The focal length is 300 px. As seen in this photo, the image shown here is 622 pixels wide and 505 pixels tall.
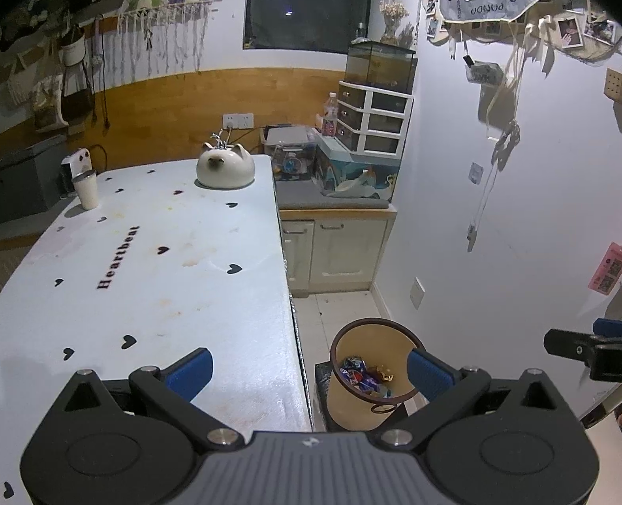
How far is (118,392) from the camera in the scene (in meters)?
0.075

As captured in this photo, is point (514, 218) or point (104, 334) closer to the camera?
point (104, 334)

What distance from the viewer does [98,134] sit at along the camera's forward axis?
1311 millimetres

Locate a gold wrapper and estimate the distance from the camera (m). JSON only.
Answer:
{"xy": [383, 373], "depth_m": 0.795}

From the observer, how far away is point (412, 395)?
576mm

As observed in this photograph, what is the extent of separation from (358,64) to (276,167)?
0.607 meters

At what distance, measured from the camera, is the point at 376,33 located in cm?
125.2

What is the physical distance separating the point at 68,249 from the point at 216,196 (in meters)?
0.421

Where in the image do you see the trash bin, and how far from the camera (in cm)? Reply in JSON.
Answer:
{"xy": [342, 405], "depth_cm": 66.4}

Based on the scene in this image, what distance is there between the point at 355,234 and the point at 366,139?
440 millimetres

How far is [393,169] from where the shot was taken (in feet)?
4.026

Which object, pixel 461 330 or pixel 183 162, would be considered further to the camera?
pixel 183 162

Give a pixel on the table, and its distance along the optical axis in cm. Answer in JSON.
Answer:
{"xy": [132, 271], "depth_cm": 49.1}

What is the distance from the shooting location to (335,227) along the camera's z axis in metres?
1.301

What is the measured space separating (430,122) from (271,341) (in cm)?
96.5

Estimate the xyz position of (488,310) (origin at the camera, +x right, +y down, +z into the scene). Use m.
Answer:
(0.500, 0.151, 0.711)

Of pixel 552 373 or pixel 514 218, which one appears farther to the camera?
pixel 514 218

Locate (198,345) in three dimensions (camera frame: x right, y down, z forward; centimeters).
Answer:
(-15.7, 12.6, 37.5)

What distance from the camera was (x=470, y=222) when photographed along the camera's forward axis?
79.2cm

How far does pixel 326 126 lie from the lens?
1318 mm
